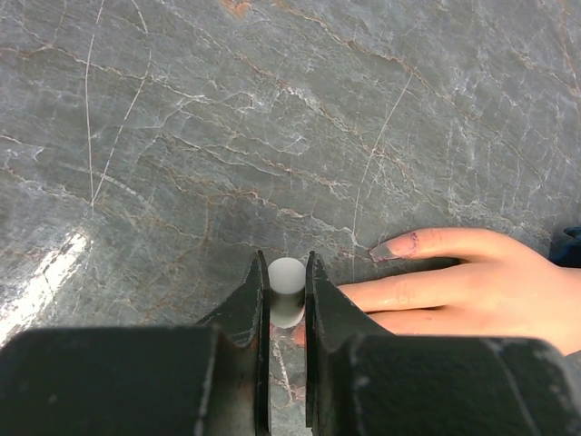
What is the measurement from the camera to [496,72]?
0.827ft

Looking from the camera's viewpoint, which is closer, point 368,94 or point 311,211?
point 311,211

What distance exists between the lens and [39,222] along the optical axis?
0.455ft

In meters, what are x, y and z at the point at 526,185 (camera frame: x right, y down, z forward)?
(0.165, -0.024, 0.252)

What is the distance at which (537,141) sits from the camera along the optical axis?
26.2cm

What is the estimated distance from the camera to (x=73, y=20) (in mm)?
151

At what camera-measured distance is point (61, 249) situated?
5.53 inches

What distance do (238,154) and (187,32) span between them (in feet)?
0.208

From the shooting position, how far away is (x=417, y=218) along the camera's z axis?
21.0cm

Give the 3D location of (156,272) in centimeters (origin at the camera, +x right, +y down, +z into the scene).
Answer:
(-6.0, 2.3, 15.3)

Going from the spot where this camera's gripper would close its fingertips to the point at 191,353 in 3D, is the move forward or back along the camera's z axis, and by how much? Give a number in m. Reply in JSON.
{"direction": "back", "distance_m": 0.112}

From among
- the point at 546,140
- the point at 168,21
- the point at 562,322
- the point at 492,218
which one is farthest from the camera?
the point at 546,140

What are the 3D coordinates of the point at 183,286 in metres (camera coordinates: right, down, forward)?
(-0.049, 0.030, 0.157)

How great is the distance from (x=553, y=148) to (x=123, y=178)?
11.69 inches

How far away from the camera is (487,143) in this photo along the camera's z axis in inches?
9.47

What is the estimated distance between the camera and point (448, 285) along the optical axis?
175 mm

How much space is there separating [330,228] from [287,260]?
0.203 feet

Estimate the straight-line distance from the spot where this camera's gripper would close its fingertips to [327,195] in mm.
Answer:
54

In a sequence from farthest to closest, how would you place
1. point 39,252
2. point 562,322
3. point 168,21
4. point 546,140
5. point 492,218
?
point 546,140
point 492,218
point 562,322
point 168,21
point 39,252

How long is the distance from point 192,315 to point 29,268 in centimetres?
6.5

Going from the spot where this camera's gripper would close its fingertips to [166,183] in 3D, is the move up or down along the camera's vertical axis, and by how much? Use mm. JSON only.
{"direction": "up", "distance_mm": 35}

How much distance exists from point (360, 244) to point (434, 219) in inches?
2.18

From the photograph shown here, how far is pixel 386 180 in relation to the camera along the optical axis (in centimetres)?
20.5

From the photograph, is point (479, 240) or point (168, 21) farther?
point (479, 240)

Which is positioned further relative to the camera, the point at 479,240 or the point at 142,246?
the point at 479,240

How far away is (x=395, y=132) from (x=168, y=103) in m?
0.127

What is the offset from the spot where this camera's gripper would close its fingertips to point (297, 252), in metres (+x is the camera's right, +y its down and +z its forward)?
(0.002, -0.002, 0.030)
